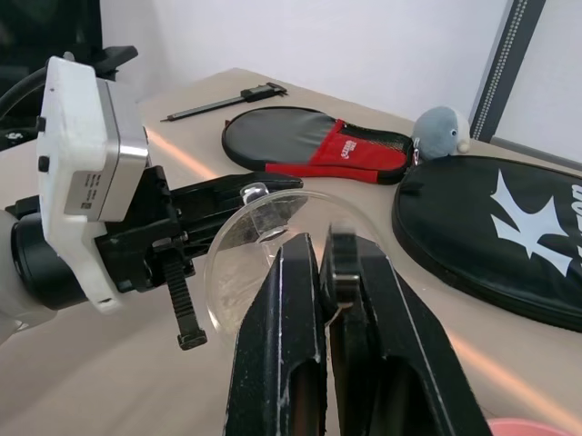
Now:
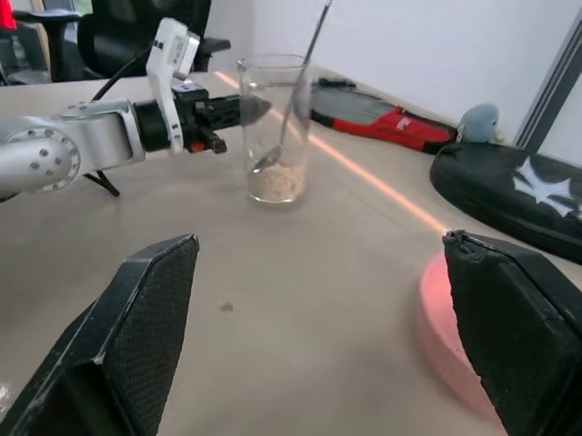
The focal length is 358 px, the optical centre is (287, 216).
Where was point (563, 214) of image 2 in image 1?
[563, 271]
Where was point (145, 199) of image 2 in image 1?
[31, 387]
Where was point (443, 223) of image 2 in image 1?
hidden
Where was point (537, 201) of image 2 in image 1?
[529, 253]
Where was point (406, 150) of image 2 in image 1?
[358, 185]
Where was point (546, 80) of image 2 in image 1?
[494, 48]
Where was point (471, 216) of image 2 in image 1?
[454, 286]
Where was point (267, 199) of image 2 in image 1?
hidden
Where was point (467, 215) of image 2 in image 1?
[450, 285]
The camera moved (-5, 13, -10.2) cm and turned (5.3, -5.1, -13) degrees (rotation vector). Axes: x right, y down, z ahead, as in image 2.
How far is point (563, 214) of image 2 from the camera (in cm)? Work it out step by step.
Match in image 1: (563, 271)
Lens distortion: small
Without the rotation = (563, 271) rotated by (-5.3, 5.1, 13) degrees = (600, 383)
Parallax in y = 383 - 214 = 169 px
Pixels from centre = 383 - 216 = 167 px
Depth = (focal length × move down - pixels from centre × move ahead) / parallax = (358 × 13 - 167 × (-10.2)) / 169 = (4654 - (-1703.4)) / 169 = 6357.4 / 169 = 37.6 cm
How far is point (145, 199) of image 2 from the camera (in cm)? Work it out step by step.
Match in image 1: (31, 387)
Lens distortion: too large to triangulate
Estimated depth ≈ 37.8 cm
